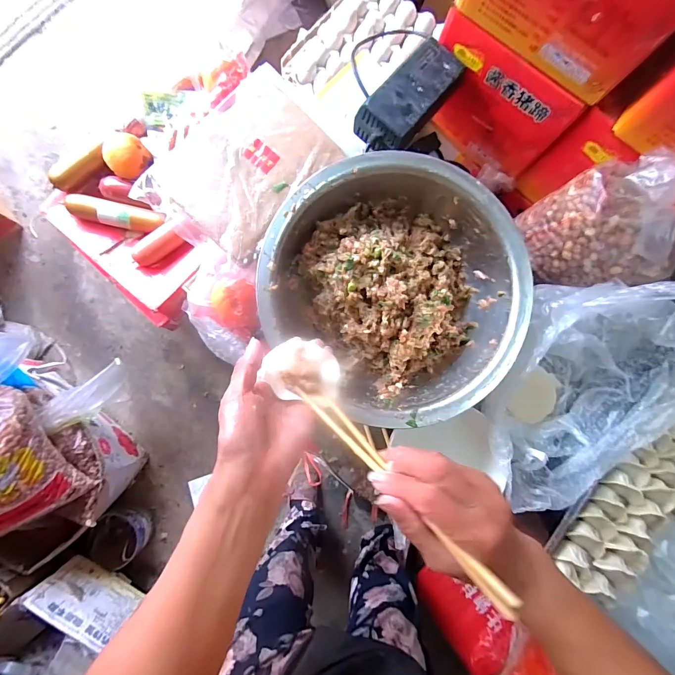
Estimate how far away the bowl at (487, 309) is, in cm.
45.8
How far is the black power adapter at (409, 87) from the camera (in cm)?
49.5
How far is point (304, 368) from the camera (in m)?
0.32
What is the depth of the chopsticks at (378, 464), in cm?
27.4
